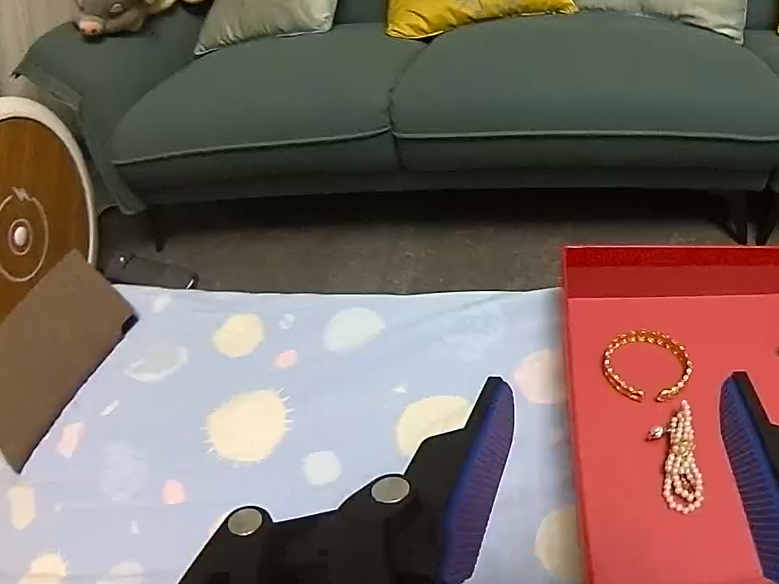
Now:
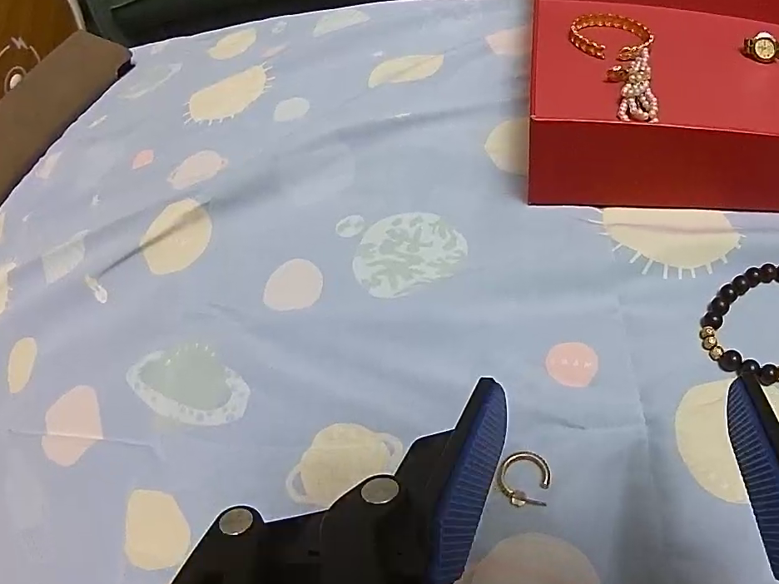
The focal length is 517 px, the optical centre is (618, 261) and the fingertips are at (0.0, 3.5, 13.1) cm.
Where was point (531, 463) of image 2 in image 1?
out of view
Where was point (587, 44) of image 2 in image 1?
[624, 387]
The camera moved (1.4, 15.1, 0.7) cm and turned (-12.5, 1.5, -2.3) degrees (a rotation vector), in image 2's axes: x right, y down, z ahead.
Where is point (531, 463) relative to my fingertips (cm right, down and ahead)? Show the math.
Same point in image 1: out of view, so can't triangulate
Depth ≈ 16.2 cm
Right of the camera ≈ -2.9 cm
Down from the camera ≈ 6.7 cm
From the fingertips = (right, down, depth) - fingertips = (-2.9, 6.7, 16.2) - (0.0, 3.5, 13.1) = (-2.9, 3.2, 3.1) cm
Between the fingers? no
